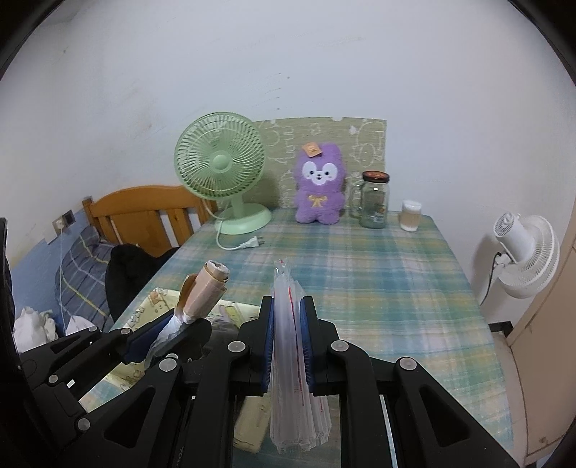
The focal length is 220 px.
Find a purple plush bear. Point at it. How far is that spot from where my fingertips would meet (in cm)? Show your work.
Where the fingertips would meet: pixel (288, 309), depth ≈ 12.9 cm
Purple plush bear: pixel (319, 176), depth ≈ 55.1 cm
Forward = object depth - fingertip depth = 55.1 - 12.9 = 42.2 cm
Right of the fingertips ≈ 8.4 cm
Down from the fingertips ≈ -22.2 cm
Total distance = √(forward² + right² + down²) = √(42.2² + 8.4² + (-22.2)²) = 48.4 cm
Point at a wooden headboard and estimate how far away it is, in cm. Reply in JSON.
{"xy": [130, 210], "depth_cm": 84.0}
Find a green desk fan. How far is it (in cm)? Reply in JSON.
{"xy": [219, 155], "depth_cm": 43.8}
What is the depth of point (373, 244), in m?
0.499
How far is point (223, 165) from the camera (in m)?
0.452
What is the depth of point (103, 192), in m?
0.842
